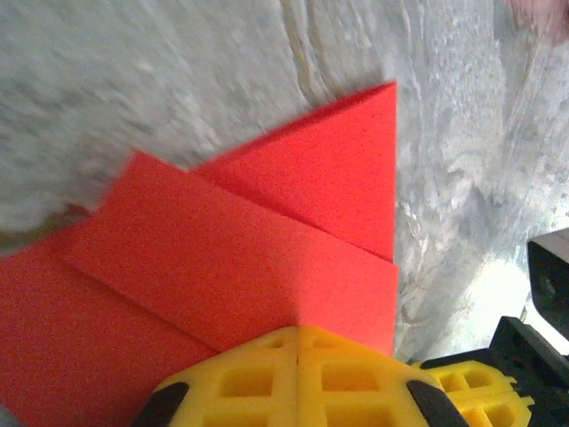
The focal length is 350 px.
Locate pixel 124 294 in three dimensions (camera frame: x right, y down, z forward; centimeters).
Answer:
(-2.8, 1.4, 5.9)

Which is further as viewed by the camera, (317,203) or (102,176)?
(317,203)

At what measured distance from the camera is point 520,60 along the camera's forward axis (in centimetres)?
17.4

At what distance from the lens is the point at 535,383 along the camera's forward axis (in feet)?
0.500

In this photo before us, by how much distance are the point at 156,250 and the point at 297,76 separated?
4.3cm

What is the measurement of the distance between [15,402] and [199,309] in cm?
3.1

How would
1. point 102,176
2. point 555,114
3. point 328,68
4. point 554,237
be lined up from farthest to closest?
point 555,114 → point 554,237 → point 328,68 → point 102,176

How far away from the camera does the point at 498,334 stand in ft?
0.632

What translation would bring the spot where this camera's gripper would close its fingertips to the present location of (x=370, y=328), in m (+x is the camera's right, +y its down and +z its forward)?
(0.026, 0.004, 0.025)

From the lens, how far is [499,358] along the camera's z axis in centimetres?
16.5

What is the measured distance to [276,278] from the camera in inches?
3.20

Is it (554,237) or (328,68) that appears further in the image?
(554,237)

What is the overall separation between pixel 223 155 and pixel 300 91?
22mm

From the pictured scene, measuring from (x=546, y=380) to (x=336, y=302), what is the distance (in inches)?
5.05

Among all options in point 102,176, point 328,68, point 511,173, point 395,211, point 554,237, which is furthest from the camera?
point 511,173

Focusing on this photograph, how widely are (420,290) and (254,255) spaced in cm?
11.4

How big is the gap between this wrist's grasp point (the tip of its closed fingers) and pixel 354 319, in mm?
24

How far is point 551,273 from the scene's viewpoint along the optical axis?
143mm

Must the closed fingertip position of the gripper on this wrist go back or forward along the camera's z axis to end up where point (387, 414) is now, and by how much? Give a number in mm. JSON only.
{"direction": "back", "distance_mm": 36}

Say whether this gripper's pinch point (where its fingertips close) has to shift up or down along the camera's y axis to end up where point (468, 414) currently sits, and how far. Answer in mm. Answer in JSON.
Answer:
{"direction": "down", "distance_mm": 48}

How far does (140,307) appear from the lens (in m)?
0.062

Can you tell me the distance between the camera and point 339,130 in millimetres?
80

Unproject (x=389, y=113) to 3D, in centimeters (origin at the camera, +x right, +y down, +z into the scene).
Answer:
(2.7, -2.7, 9.2)

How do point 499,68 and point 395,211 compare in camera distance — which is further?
point 499,68

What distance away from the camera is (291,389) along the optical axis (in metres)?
0.061

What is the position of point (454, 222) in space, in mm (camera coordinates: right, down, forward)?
(81, 4, 169)

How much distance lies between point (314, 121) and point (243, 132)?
0.72 inches
